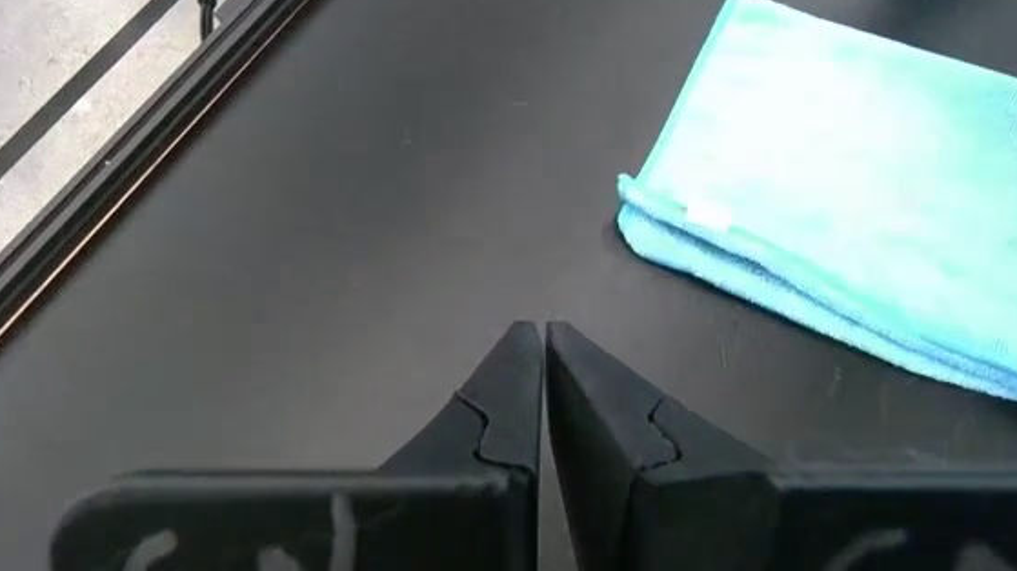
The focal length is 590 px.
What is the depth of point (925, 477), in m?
0.035
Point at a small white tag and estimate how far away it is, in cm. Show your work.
Position in the image: (708, 215)
Edges: (687, 207), (730, 222)
Apparent size = sqrt((730 - 687)^2 + (222 - 207)^2) = 46 px
Physical size: about 2.4 cm
Distance = focal length * physical size / apparent size = 590 * 2.4 / 46 = 30.8 cm
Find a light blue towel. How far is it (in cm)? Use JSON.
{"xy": [845, 190], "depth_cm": 32.2}
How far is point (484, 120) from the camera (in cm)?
36.2
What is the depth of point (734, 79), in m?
0.354
